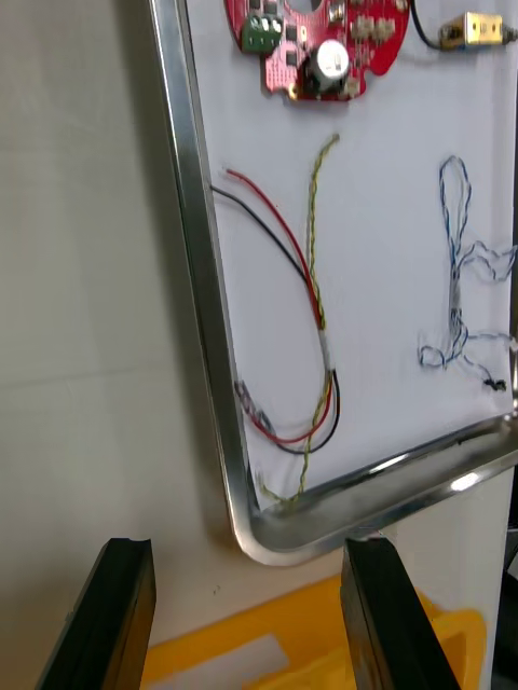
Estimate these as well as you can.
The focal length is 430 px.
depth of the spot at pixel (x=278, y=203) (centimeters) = 22.1
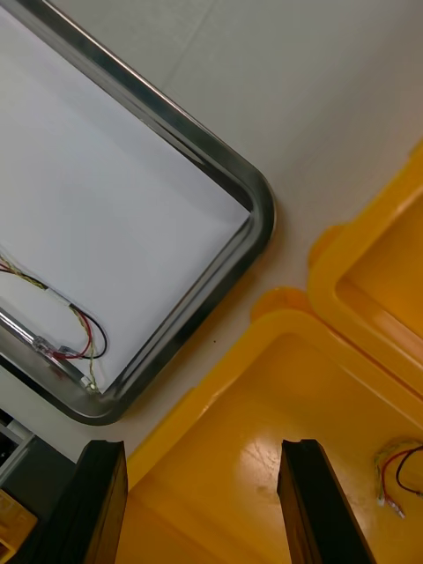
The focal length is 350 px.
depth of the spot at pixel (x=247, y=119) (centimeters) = 23.5
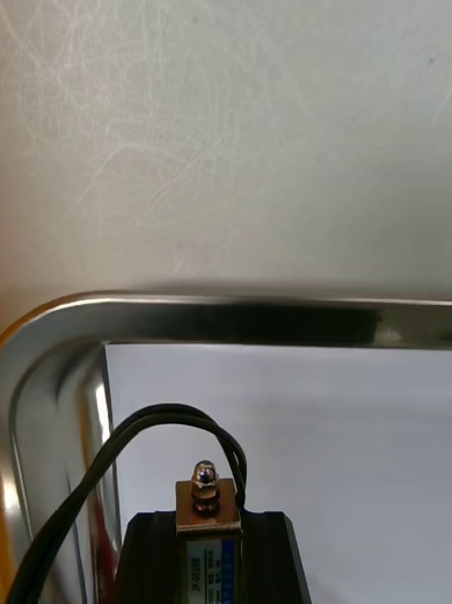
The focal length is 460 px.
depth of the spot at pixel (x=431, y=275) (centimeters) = 13.0
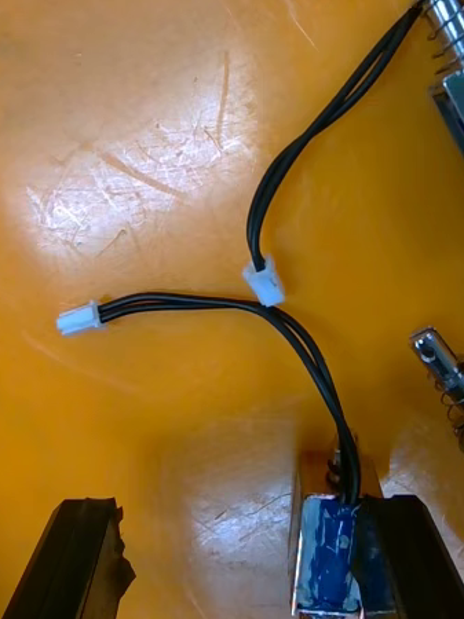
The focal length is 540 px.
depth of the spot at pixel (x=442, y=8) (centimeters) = 7.9
